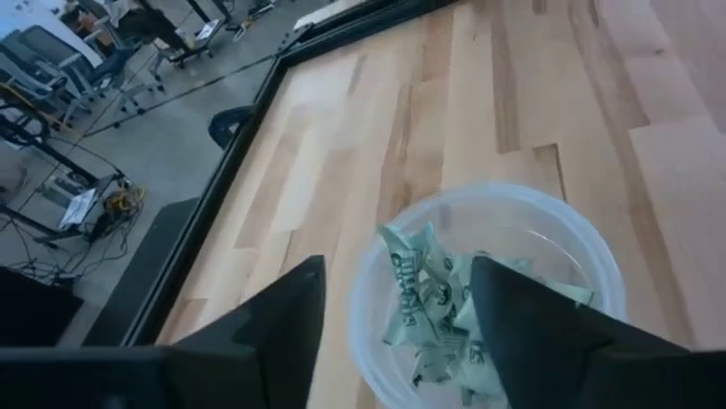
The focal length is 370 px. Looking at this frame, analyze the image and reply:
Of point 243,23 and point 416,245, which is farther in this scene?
point 243,23

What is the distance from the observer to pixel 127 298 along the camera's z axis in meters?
1.938

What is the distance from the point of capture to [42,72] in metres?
3.370

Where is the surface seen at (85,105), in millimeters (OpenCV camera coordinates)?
(-2775, -1015, 3594)

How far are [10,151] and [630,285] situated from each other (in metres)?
4.012

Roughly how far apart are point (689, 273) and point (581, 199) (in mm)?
68

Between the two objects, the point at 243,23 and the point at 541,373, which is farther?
the point at 243,23

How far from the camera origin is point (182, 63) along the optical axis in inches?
158.36

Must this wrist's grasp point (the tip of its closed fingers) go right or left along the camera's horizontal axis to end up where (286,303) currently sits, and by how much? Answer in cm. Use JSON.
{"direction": "left", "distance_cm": 2.6}

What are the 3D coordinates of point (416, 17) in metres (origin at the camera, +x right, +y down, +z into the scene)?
(0.067, -0.252, 0.486)

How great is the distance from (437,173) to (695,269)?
17.4cm

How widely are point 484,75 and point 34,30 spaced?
451.1 centimetres

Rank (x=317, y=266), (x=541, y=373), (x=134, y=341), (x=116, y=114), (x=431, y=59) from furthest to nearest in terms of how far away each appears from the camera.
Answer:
(x=116, y=114), (x=431, y=59), (x=134, y=341), (x=317, y=266), (x=541, y=373)

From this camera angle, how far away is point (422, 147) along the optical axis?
13.15 inches

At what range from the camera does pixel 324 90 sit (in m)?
0.485

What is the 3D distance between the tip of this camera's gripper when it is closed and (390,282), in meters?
0.071

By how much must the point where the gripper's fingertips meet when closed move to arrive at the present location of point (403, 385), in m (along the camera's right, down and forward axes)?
(0.004, 0.050, 0.033)

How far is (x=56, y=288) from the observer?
2065 mm

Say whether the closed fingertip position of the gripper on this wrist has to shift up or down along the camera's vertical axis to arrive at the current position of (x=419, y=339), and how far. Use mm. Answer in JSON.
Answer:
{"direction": "down", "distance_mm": 36}

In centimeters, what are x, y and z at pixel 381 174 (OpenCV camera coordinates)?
(1.4, -3.1, 33.9)

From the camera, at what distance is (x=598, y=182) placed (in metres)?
0.237

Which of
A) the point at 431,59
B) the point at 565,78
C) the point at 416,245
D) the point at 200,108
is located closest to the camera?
the point at 416,245

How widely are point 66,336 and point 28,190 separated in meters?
1.581

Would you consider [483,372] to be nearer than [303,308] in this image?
No

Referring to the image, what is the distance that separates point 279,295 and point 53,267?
3.250m

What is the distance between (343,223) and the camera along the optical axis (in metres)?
0.324

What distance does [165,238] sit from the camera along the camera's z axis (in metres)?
2.133
